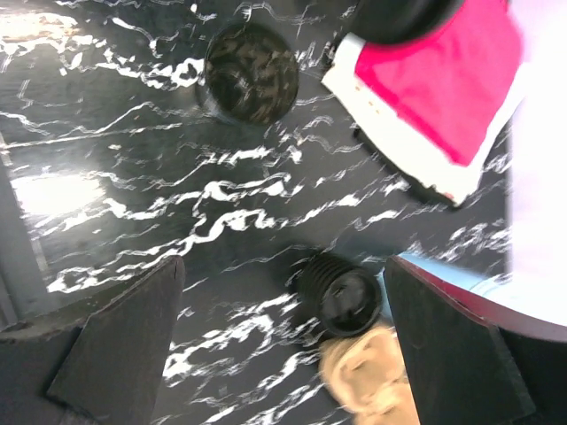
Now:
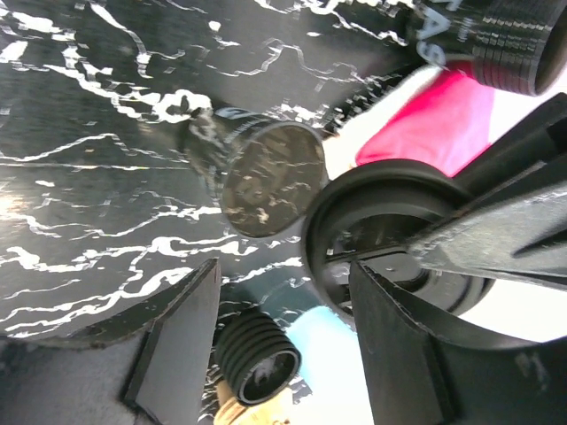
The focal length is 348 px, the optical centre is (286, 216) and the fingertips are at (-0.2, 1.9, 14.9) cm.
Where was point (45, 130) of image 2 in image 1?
[105, 108]
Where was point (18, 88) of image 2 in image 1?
[83, 83]
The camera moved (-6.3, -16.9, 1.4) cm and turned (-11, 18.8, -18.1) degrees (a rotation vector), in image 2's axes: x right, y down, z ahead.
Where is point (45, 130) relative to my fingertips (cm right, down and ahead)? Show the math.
Match in image 1: (105, 108)
Lens distortion: small
Corrected for the turn = (105, 108) rotated by (11, -18.8, 18.1) degrees = (-33, -111)
Disparity in y = -111 − 130 = -241 px
Pixels from centre = -111 − 216 = -327 px
Depth = (focal length × move down − pixels from centre × move ahead) / disparity = (348 × (-16.9) − (-327) × 1.4) / (-241) = (-5881.2 − (-457.8)) / (-241) = -5423.4 / (-241) = 22.5 cm
Right of the camera ≈ -15.8 cm
Down from the camera ≈ -5.6 cm
From the fingertips = (right, down, depth) − fingertips = (-15.8, -5.6, 22.5) − (-0.2, 1.9, 14.9) = (-15.6, -7.5, 7.6) cm
Between the fingers? no
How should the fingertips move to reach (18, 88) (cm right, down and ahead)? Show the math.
Match in image 1: (83, 83)
Lens distortion: small
Corrected for the turn = (83, 83) rotated by (11, -18.8, 18.1) degrees = (-64, -170)
Disparity in y = -170 − 88 = -258 px
Pixels from centre = -170 − 216 = -386 px
Depth = (focal length × move down − pixels from centre × move ahead) / disparity = (348 × (-16.9) − (-386) × 1.4) / (-258) = (-5881.2 − (-540.4)) / (-258) = -5340.8 / (-258) = 20.7 cm
Right of the camera ≈ -16.2 cm
Down from the camera ≈ -7.7 cm
From the fingertips = (right, down, depth) − fingertips = (-16.2, -7.7, 20.7) − (-0.2, 1.9, 14.9) = (-16.0, -9.6, 5.8) cm
Between the fingers? no
